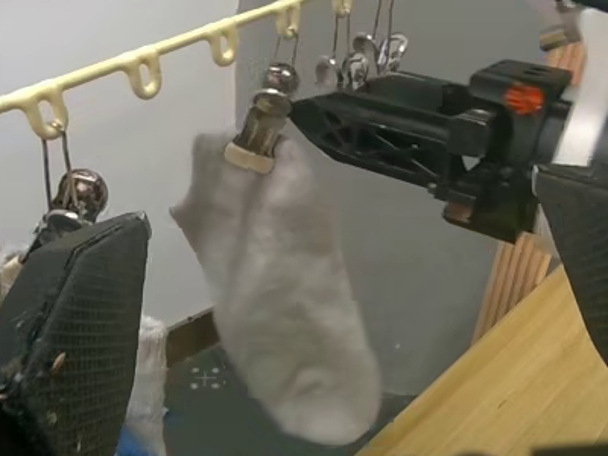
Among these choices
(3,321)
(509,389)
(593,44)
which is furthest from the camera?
(509,389)

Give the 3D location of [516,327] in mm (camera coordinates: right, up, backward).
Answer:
(187, -87, -539)

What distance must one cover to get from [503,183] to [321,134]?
2.72 inches

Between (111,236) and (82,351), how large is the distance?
2.2cm

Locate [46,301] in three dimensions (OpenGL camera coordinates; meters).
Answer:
(-0.030, -0.009, -0.072)

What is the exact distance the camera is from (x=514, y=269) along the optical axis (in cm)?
61.0

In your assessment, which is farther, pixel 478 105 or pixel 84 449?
pixel 478 105

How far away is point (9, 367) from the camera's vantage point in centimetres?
6.3

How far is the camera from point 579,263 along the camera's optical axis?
0.10m

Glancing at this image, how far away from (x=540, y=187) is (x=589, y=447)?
6.3 centimetres

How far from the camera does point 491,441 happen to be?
1.399ft

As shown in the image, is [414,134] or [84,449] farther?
[414,134]

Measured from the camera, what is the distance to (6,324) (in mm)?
70

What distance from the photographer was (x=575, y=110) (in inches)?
7.53

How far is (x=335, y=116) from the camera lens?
0.22 metres

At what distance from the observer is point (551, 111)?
7.76 inches

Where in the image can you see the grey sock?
(289, 272)

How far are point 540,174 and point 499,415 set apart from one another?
38.4 cm
